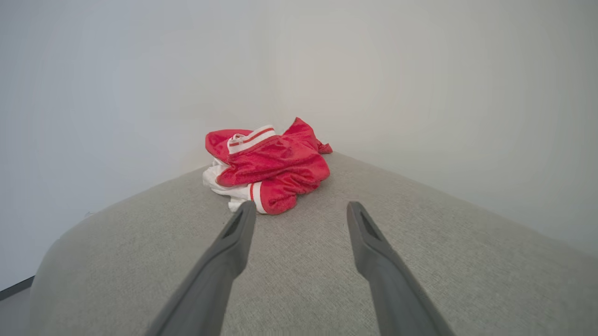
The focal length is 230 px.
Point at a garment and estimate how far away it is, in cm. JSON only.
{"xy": [268, 168], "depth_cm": 29.0}
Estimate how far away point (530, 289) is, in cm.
18.8
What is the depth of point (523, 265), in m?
0.21
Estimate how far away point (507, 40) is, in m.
0.32
